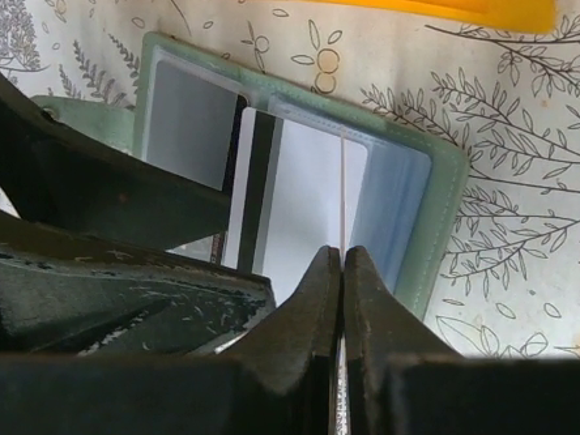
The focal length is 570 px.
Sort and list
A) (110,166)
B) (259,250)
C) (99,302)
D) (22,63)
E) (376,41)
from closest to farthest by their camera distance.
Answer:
(99,302) → (376,41) → (110,166) → (259,250) → (22,63)

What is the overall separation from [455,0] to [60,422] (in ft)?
0.444

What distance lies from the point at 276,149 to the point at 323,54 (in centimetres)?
4.0

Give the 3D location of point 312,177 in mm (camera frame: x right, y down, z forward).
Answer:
(9, -15, 213)

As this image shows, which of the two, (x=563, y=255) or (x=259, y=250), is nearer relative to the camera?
(x=563, y=255)

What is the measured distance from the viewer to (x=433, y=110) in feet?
0.608

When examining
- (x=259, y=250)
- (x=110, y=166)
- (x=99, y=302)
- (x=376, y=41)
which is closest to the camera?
(x=99, y=302)

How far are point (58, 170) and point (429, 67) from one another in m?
0.136

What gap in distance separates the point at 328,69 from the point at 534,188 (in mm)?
85

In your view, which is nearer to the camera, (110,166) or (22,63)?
(110,166)

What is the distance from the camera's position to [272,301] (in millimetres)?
187

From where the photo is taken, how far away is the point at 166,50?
9.96 inches

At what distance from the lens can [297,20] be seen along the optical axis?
20.9cm

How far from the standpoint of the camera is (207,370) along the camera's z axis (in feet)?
0.112

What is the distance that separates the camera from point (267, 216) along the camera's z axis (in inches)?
9.03

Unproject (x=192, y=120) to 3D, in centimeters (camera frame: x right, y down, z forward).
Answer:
(-4.1, -4.2, 24.7)

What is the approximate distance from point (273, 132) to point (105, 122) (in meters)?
0.117

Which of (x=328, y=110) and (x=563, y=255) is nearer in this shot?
(x=563, y=255)

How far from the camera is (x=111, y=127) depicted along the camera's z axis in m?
0.292

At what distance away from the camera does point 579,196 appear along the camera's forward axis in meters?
0.164

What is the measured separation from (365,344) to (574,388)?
0.053 metres

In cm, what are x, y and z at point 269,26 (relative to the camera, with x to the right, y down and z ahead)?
(-0.8, -7.4, 21.7)

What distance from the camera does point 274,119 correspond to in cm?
21.7
